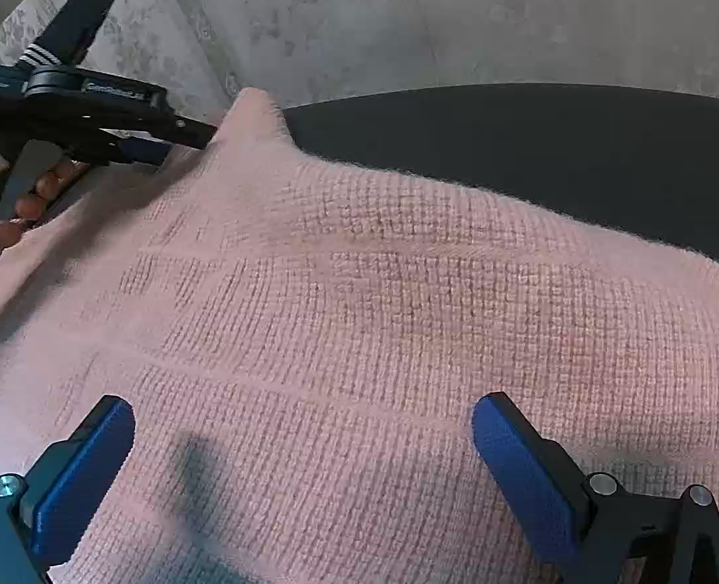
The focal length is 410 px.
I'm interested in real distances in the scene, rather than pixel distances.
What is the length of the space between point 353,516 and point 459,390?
5.1 cm

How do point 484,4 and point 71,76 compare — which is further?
point 484,4

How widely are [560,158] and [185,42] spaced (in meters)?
0.31

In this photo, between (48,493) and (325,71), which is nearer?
(48,493)

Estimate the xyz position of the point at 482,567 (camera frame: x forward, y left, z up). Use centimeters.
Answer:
(9.0, -3.6, -7.5)

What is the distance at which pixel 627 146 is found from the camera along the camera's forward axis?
189 mm

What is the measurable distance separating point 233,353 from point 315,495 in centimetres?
6.4

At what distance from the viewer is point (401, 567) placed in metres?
0.10

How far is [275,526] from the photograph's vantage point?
11.2 cm

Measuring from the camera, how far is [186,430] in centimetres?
13.6

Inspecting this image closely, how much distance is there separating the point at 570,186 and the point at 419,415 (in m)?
0.14

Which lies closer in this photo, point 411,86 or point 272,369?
point 272,369

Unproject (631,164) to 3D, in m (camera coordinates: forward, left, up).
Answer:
(0.180, -0.152, 0.065)

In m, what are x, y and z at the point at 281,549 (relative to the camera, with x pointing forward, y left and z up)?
(0.106, 0.021, -0.080)

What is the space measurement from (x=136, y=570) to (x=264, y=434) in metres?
0.07

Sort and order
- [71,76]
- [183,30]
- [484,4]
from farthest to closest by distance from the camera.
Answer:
[183,30]
[484,4]
[71,76]

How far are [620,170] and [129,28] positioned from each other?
0.41 meters

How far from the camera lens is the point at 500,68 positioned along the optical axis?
24.9 centimetres

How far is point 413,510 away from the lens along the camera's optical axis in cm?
10.7

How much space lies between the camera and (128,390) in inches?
6.00

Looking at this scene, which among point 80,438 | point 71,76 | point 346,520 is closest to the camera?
point 80,438

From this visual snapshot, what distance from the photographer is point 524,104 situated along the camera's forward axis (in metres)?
0.23

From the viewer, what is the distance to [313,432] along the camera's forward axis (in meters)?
0.13
